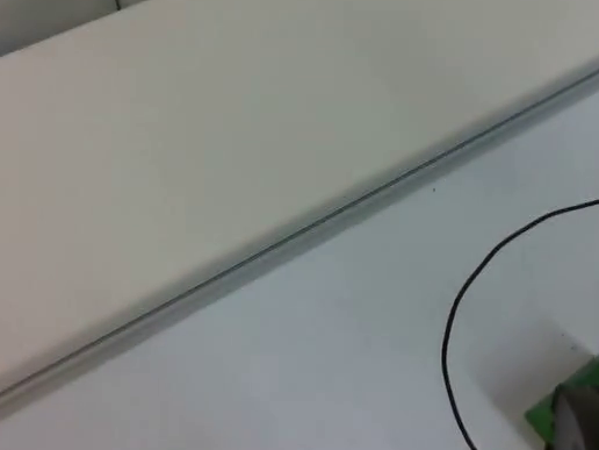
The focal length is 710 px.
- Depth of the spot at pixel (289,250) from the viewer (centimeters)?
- 34.5 cm
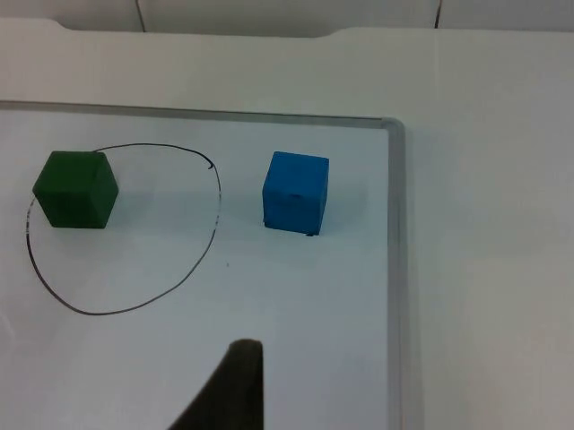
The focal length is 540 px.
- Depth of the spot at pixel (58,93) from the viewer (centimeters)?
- 63.5 cm
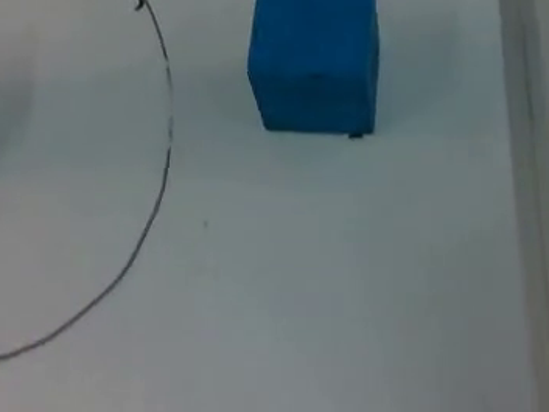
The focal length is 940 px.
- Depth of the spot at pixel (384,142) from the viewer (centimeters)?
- 41.6 cm
